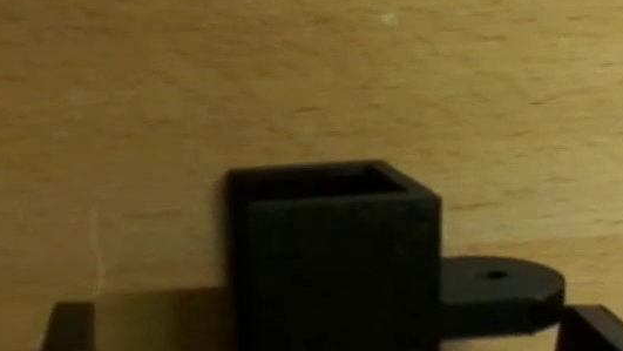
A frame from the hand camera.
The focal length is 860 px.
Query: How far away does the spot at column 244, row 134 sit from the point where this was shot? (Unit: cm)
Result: approx. 17.0 centimeters
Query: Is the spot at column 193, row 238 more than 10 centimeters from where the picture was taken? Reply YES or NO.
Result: YES
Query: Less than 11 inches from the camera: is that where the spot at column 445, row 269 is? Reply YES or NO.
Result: YES
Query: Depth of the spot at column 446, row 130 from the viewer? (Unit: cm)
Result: approx. 17.7 centimeters
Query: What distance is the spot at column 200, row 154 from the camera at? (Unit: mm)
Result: approx. 169 millimeters
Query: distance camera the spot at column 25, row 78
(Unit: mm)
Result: approx. 159 millimeters
